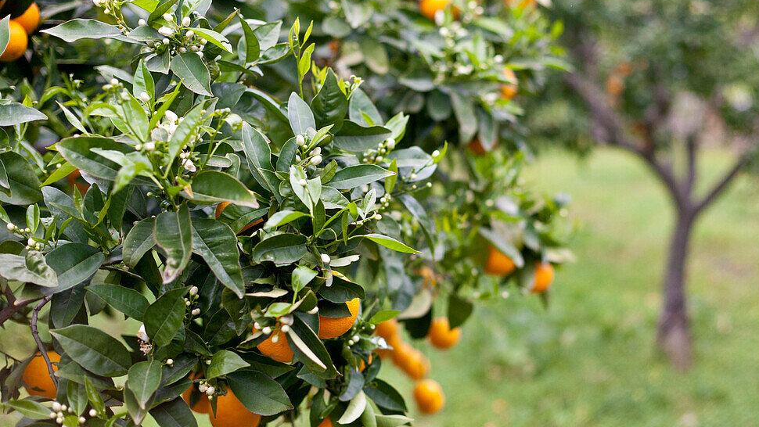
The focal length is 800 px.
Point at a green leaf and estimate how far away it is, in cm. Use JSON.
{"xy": [83, 30], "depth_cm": 97.2}
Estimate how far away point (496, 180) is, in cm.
142.4
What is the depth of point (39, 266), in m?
0.863
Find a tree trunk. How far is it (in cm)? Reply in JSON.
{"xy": [677, 296], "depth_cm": 375.6}
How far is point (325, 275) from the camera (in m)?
0.896
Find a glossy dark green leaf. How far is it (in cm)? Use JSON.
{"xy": [94, 349], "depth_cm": 88.5}
